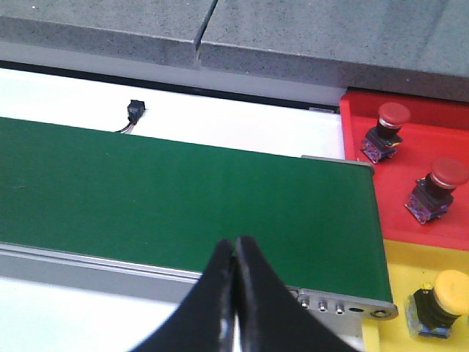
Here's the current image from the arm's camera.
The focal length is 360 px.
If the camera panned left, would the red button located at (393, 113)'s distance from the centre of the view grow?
Yes.

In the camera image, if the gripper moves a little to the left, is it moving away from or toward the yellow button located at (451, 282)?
Away from.

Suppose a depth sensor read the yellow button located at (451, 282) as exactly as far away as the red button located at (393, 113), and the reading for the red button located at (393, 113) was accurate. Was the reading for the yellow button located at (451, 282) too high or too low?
Too high.

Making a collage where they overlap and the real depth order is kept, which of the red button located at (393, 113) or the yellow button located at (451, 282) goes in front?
The yellow button.

